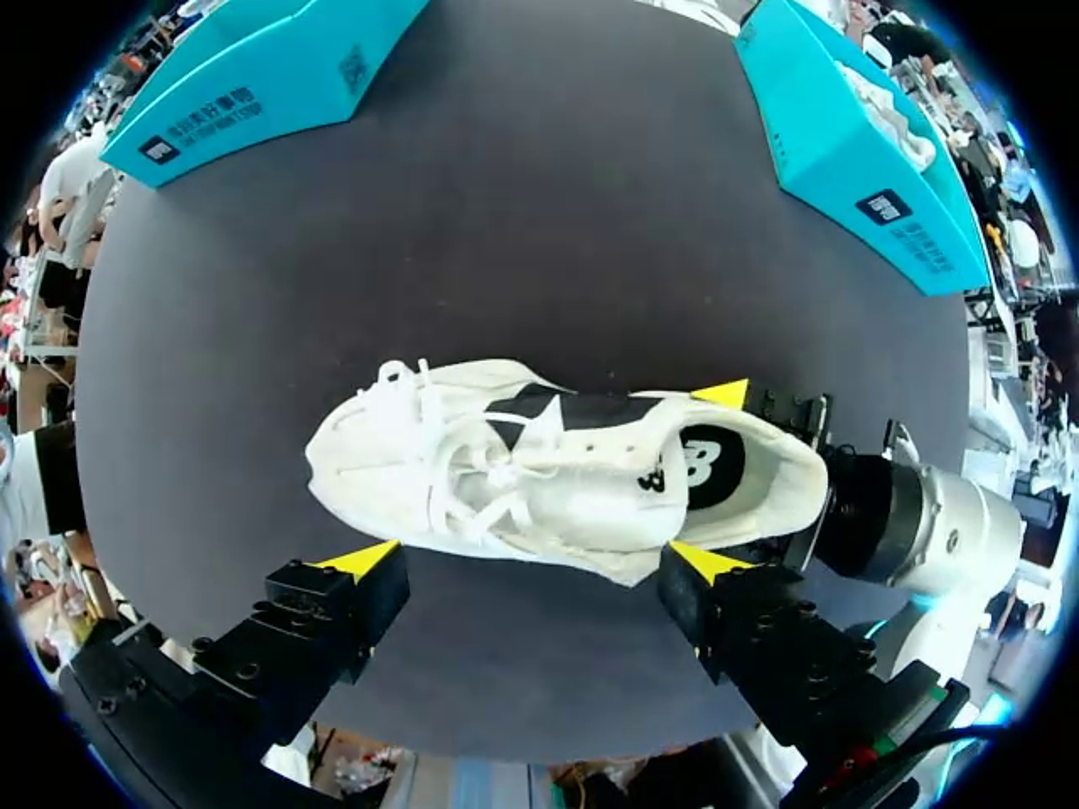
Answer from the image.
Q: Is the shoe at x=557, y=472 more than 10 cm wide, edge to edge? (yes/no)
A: No
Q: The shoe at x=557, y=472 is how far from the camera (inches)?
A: 5.8 in
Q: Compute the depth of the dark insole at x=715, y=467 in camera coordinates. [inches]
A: 8.0 in
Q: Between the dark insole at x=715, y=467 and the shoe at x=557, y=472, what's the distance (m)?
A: 0.119 m
